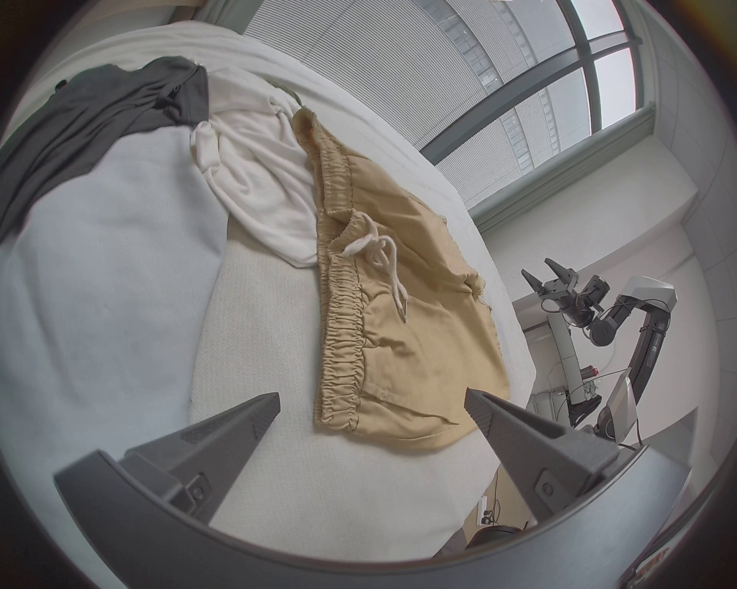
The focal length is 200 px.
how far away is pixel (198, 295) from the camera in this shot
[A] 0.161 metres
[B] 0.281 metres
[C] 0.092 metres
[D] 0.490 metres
[C]
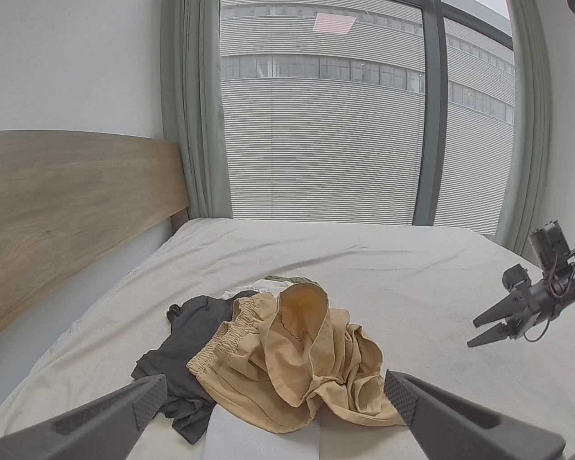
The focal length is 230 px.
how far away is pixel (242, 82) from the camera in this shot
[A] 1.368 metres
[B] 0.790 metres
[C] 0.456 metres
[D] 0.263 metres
[A]
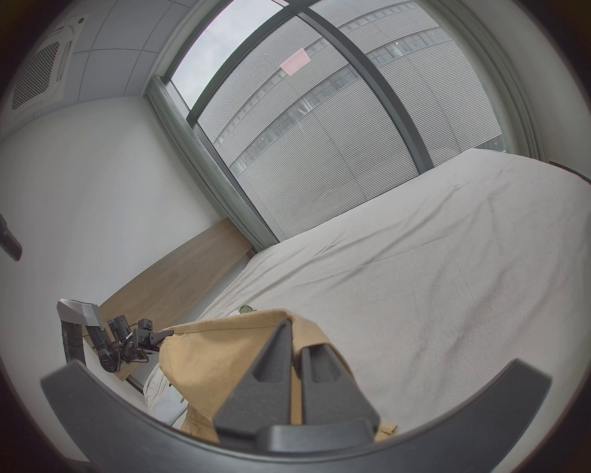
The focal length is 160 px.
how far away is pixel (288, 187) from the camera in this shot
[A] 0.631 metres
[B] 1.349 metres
[B]
